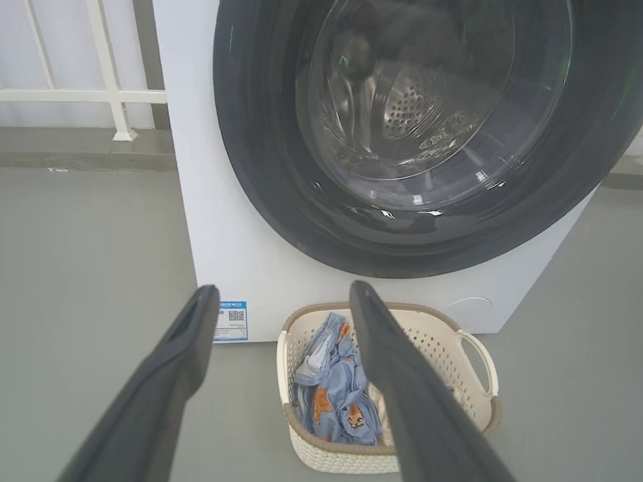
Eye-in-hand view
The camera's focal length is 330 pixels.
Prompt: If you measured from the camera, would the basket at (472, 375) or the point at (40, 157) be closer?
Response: Pretty sure it's the basket at (472, 375).

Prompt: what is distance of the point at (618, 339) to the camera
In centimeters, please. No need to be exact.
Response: Looks like 74 cm.

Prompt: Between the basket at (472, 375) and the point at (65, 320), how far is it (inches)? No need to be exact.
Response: ~28 in

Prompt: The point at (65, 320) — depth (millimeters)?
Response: The camera is 577 mm from the point at (65, 320).

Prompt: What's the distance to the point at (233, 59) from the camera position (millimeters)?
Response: I'd say 284 mm.

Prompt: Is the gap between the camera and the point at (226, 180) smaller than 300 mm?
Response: No.

